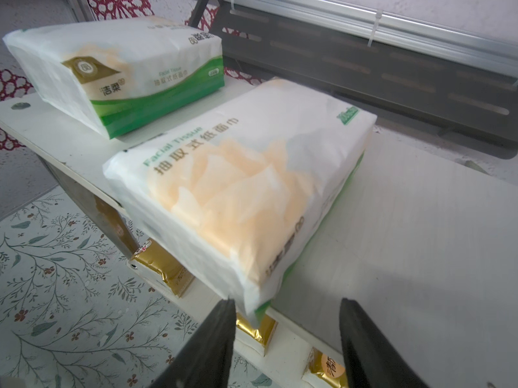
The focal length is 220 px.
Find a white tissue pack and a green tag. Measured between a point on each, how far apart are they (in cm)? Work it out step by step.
White tissue pack: at (118, 71), depth ≈ 15.7 cm
Green tag: at (344, 116), depth ≈ 15.4 cm
Difference in the image plane ≈ 16.7 cm
Depth difference = 15.7 − 15.4 = 0.3 cm
Total distance = √(difference in the image plane² + depth difference²) = √(16.7² + 0.3²) = 16.7 cm
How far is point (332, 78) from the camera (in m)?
0.32
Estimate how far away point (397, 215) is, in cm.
16.2
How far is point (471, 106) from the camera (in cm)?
28.7
